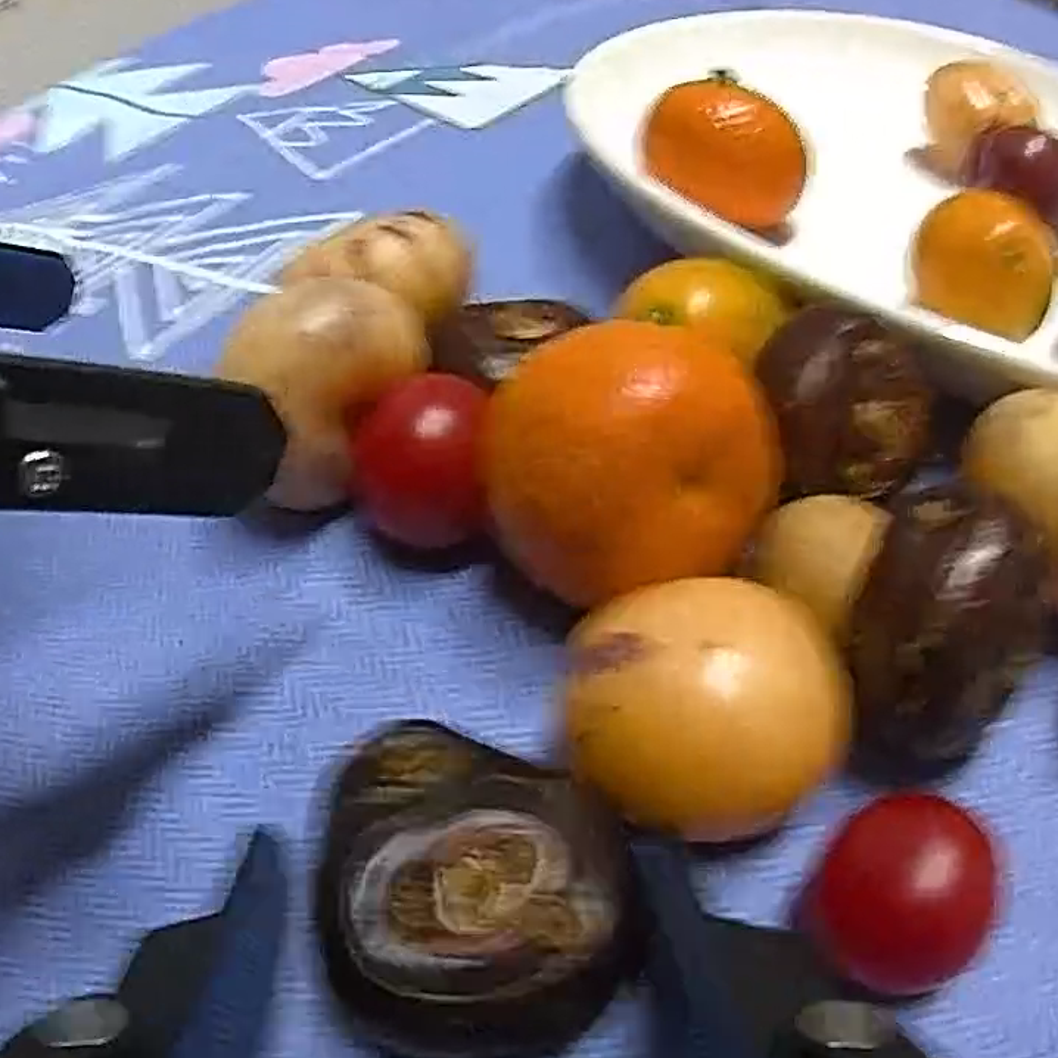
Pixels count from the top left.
**Question:** Turn this picture upside down. Is the big orange seen at x=631, y=438 then on the right or left of the dark brown fruit seen at x=951, y=610?
(A) right
(B) left
**Answer:** A

**Question:** If the image is read out row by row starting from the top, is the big orange seen at x=631, y=438 reached before the dark brown fruit seen at x=951, y=610?
(A) no
(B) yes
**Answer:** B

